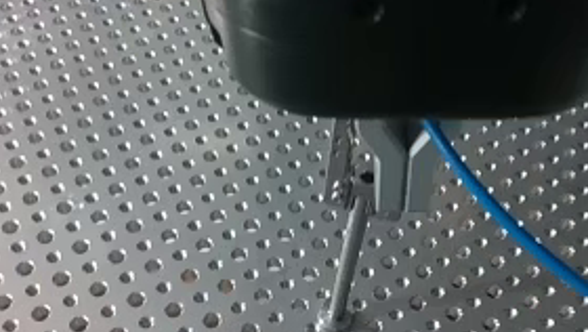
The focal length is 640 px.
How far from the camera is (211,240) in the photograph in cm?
35.8

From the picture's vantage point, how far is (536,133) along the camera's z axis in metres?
0.419

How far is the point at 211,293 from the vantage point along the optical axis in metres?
0.338

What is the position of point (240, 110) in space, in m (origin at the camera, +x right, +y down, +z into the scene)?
(-0.035, -0.036, 0.419)

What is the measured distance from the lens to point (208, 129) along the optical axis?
0.408 m

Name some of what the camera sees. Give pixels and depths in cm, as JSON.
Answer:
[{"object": "upright post", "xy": [349, 261], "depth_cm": 28.1}]

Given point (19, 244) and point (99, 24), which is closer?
point (19, 244)

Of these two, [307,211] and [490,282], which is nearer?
[490,282]

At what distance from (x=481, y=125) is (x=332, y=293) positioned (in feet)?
0.537

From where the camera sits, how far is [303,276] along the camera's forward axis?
35.1 centimetres

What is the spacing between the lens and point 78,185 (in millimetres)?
376

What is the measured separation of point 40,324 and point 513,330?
239mm

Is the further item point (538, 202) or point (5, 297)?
point (538, 202)

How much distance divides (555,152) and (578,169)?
0.018 m

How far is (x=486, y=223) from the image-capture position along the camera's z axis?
37.2 cm

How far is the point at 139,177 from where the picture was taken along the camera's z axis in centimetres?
38.3

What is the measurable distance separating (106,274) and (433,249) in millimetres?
177

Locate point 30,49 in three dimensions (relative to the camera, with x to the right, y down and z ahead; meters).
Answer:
(-0.174, -0.077, 0.444)
